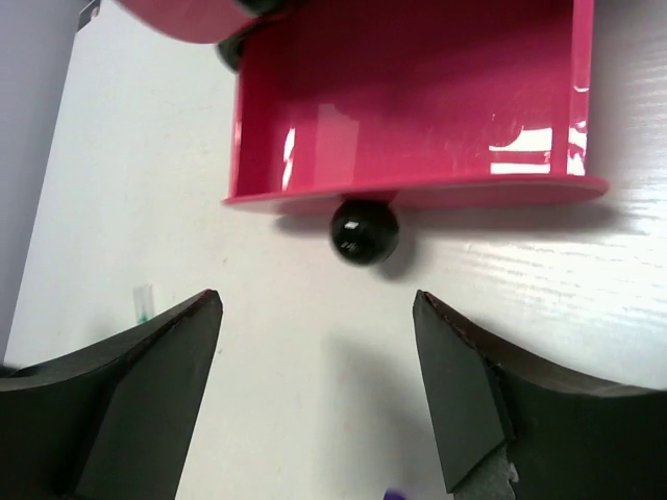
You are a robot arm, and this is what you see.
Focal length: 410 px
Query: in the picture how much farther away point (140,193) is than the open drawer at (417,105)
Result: About 0.212 meters.
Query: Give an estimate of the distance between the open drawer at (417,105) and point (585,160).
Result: About 0.092 meters.
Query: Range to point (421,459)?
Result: About 0.168 meters.
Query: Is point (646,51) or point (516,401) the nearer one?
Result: Point (516,401).
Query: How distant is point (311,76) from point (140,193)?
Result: About 0.249 meters.
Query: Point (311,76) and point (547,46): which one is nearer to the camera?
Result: Point (547,46).
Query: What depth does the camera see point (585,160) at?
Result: About 0.116 meters.
